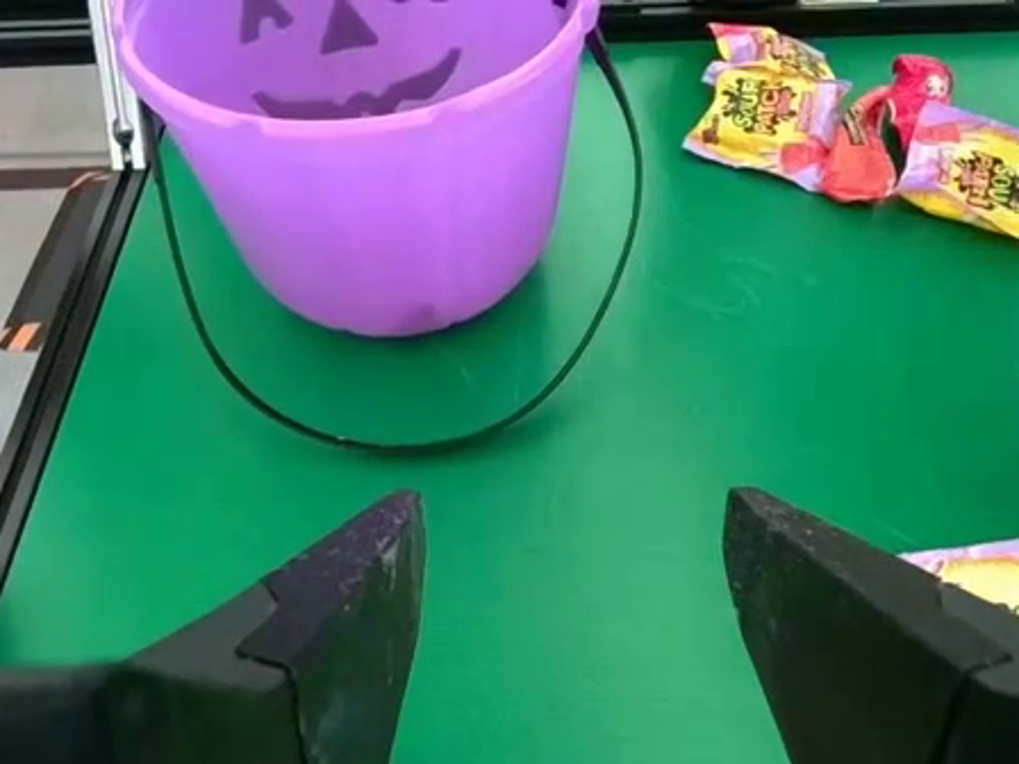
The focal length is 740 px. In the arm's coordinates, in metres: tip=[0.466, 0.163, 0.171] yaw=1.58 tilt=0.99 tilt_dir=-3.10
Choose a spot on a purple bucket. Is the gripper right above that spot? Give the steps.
Purple bucket: at (401, 162)
Where the gripper would land: (561, 756)
Gap right in the picture ≈ -0.045 m
Gap up in the picture ≈ 0.147 m
Picture right, in the arm's axes = (cos(yaw), sin(yaw)) = (cos(1.58), sin(1.58)) = (-0.009, 1.000)
Picture up, in the arm's axes = (-sin(yaw), cos(yaw)) = (-1.000, -0.009)
Move = gap right · picture right + gap up · picture up = -0.045 · (-0.009, 1.000) + 0.147 · (-1.000, -0.009) = (-0.147, -0.046) m
Target = tip + move = (0.466, 0.163) + (-0.147, -0.046) = (0.319, 0.117) m
Distance to move = √((-0.147)² + (-0.046)²) = 0.154 m
Lined up (within 0.02 m)? 0.154 ≥ 0.02, so no
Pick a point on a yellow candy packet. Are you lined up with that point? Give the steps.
Yellow candy packet: at (765, 126)
Where the gripper would land: (561, 756)
Gap right in the picture ≈ 0.125 m
Gap up in the picture ≈ 0.308 m
Picture right, in the arm's axes = (cos(yaw), sin(yaw)) = (cos(1.58), sin(1.58)) = (-0.009, 1.000)
Picture up, in the arm's axes = (-sin(yaw), cos(yaw)) = (-1.000, -0.009)
Move = gap right · picture right + gap up · picture up = 0.125 · (-0.009, 1.000) + 0.308 · (-1.000, -0.009) = (-0.309, 0.122) m
Target = tip + move = (0.466, 0.163) + (-0.309, 0.122) = (0.157, 0.285) m
Distance to move = √((-0.309)² + 0.122²) = 0.332 m
Lined up (within 0.02 m)? 0.332 ≥ 0.02, so no
